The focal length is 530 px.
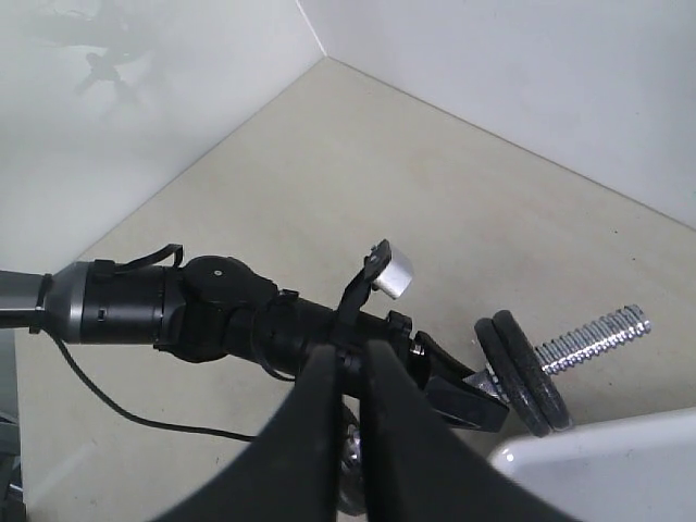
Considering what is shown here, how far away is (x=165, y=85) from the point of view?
784 mm

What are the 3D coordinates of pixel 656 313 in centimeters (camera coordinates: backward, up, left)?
(-45.3, -6.3, -26.0)

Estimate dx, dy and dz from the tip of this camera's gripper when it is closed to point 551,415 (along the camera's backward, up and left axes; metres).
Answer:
(-0.214, -0.078, -0.128)

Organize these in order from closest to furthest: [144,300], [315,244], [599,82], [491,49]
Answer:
[144,300], [599,82], [491,49], [315,244]

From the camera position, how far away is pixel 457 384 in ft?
1.149

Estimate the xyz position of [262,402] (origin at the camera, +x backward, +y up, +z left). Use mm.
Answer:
(-568, -174, 88)

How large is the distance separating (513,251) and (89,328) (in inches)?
15.69

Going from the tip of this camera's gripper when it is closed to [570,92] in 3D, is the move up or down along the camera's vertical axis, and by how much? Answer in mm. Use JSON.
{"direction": "up", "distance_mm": 162}

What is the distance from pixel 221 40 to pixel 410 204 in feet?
1.293

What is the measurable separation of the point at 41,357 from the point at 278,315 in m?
0.601

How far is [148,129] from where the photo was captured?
798mm

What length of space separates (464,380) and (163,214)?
633mm

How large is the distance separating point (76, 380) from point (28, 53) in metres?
0.423

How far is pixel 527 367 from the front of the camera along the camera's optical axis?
34.3 centimetres

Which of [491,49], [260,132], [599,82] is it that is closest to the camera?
[599,82]

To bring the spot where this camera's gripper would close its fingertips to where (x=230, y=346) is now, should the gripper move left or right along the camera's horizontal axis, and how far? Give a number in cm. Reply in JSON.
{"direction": "left", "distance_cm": 7.9}

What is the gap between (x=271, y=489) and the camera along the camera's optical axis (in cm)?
6.6

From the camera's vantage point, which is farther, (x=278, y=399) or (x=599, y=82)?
(x=278, y=399)

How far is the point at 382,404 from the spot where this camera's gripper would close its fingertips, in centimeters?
3.3

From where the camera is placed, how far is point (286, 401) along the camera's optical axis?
3.56 inches

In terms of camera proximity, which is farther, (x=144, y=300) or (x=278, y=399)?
(x=278, y=399)

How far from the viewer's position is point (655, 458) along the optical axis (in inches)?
15.15

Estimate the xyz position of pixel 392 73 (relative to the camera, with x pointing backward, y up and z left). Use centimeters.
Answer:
(-77.5, 23.8, -6.6)

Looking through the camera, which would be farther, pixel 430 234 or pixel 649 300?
pixel 430 234

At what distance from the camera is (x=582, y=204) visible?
556mm

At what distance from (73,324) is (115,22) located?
20.02 inches

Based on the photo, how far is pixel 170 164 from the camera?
0.843 metres
